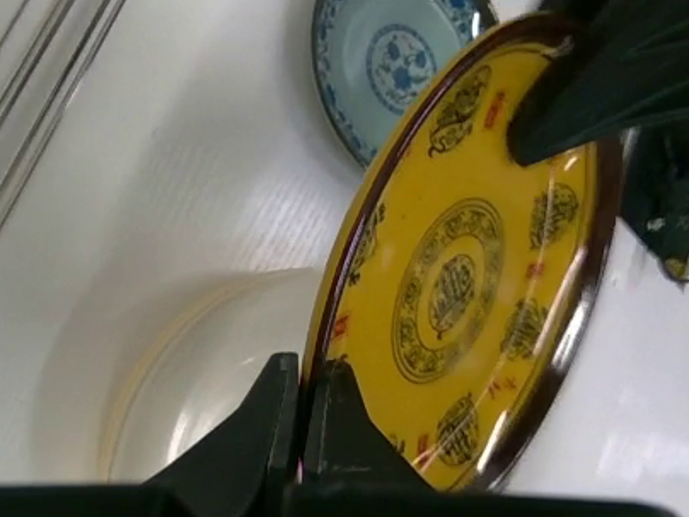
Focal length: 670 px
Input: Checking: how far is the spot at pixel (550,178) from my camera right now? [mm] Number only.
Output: 205
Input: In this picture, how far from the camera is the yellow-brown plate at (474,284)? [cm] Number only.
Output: 19.8
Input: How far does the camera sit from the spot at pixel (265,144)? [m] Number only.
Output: 0.356
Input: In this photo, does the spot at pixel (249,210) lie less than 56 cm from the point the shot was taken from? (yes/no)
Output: Yes.
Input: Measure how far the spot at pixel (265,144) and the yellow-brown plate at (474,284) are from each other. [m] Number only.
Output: 0.190
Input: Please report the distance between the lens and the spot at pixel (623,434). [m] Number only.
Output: 0.520
